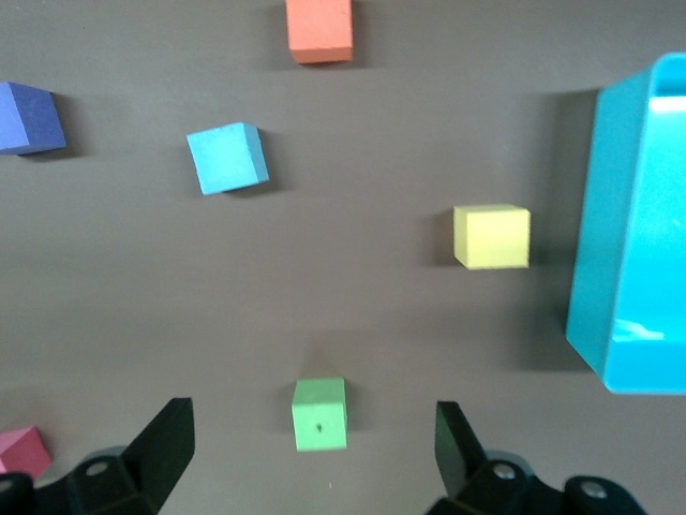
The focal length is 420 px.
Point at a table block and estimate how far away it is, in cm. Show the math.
Position in the image: (491, 233)
Edge pixels: (455, 237), (528, 237)
Size in the image = 528 - 455 = 73 px
Actual size ≈ 7.7 cm
Distance = focal length × actual size / size in the image = 420 × 7.7 / 73 = 44.3 cm
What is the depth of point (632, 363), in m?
0.471
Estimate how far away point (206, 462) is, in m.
0.573
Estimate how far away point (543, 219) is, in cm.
48.6
